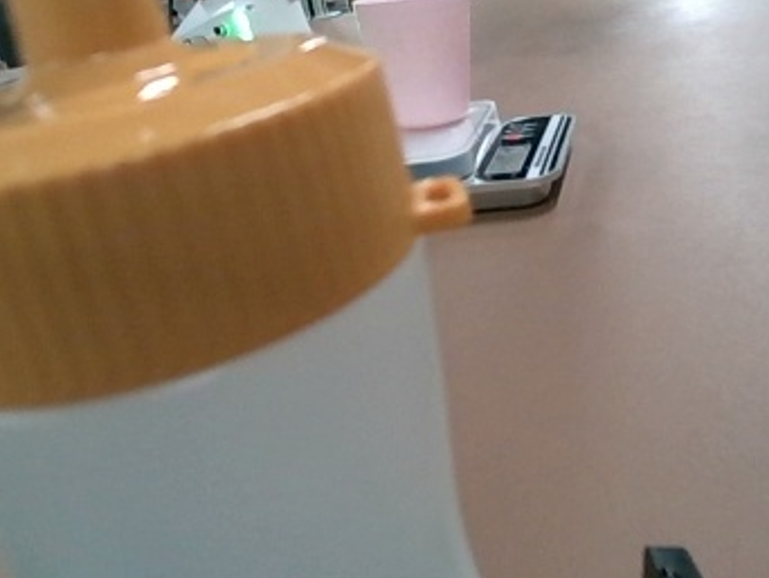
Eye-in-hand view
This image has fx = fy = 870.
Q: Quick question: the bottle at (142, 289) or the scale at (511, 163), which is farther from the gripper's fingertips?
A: The scale.
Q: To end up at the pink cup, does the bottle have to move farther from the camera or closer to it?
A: Farther.
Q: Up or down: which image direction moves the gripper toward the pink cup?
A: Up.
